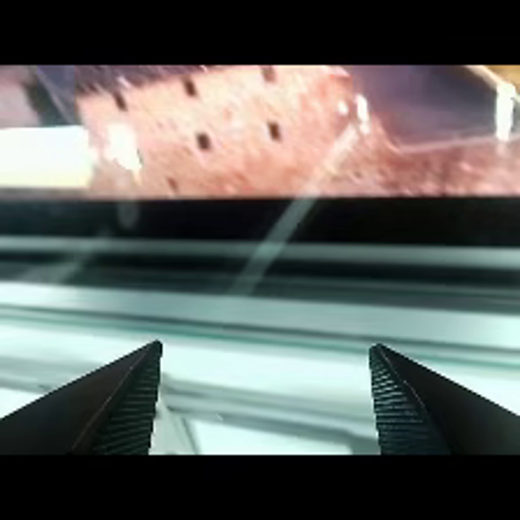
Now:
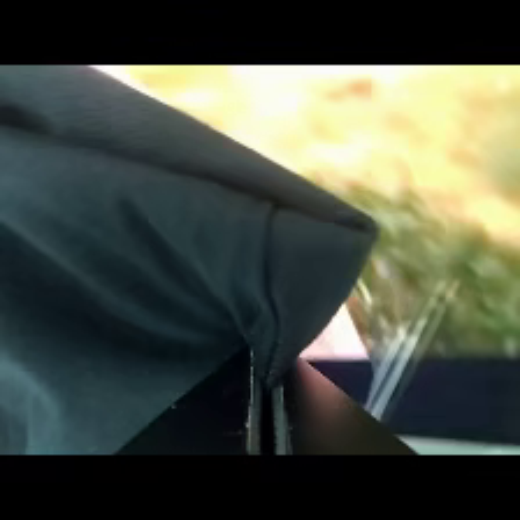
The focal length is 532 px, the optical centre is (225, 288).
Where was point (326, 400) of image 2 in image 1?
on the gripper
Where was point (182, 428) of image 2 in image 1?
on the gripper
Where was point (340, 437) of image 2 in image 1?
on the gripper
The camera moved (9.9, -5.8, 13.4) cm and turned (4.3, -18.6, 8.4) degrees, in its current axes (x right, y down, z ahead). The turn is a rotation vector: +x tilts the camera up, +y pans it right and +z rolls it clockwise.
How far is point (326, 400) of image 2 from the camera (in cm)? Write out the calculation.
In image 1: it moves with the camera, so can't triangulate
Estimated depth ≈ 12.6 cm
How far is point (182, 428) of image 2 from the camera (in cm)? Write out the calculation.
In image 1: it moves with the camera, so can't triangulate
Estimated depth ≈ 11.2 cm
